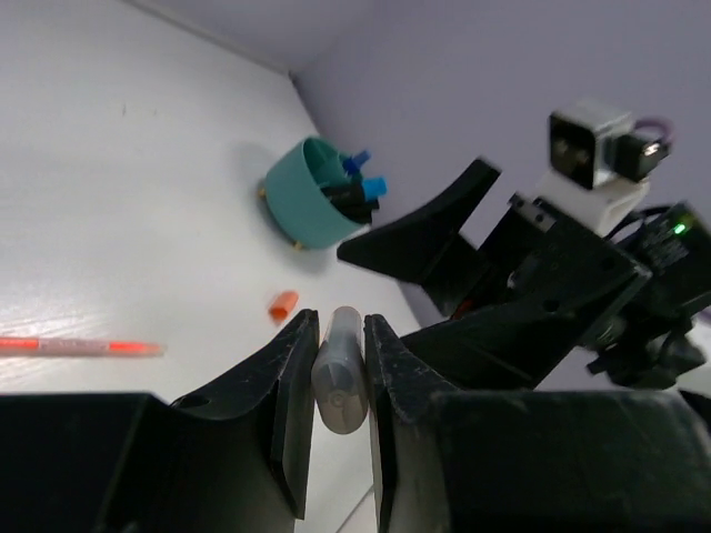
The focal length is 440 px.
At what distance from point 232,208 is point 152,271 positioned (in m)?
0.17

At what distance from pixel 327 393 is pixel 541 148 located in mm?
784

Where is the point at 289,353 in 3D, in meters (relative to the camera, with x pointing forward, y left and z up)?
(0.102, 0.016, -0.019)

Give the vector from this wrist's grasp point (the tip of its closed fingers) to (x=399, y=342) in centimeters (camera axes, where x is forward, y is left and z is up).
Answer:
(-3.8, -1.6, -0.2)

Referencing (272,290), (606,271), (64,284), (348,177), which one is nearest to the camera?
(606,271)

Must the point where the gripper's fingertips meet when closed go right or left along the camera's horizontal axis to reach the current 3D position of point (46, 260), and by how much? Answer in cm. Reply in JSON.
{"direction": "left", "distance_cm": 23.7}

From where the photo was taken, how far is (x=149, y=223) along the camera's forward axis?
17.04 inches

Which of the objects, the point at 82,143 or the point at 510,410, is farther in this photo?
the point at 82,143

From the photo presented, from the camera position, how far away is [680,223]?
259 mm

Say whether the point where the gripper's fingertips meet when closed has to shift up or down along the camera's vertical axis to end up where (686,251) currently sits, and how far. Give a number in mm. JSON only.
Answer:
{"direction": "up", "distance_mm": 29}

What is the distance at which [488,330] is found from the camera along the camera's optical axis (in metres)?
0.21

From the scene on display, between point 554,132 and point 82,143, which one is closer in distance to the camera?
point 554,132

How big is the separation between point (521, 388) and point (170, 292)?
326 millimetres

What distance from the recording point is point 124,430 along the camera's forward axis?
0.03 metres

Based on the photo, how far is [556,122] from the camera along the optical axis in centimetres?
25.2

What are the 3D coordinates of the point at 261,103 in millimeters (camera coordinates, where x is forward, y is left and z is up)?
(753, 169, 294)

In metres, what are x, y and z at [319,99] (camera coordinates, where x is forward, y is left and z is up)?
(0.957, 0.087, 0.383)

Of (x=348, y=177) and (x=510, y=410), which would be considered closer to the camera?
(x=510, y=410)

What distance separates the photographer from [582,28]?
2.345 feet

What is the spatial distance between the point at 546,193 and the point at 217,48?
65.6cm

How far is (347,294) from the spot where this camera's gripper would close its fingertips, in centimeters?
53.2

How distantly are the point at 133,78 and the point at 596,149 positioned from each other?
518 mm

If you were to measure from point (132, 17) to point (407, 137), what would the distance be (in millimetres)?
506

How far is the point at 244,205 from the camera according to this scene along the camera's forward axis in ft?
1.88

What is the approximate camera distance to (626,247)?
0.907 ft

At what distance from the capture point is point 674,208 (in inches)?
10.43

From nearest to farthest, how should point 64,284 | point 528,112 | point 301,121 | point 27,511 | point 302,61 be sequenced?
point 27,511
point 64,284
point 528,112
point 301,121
point 302,61
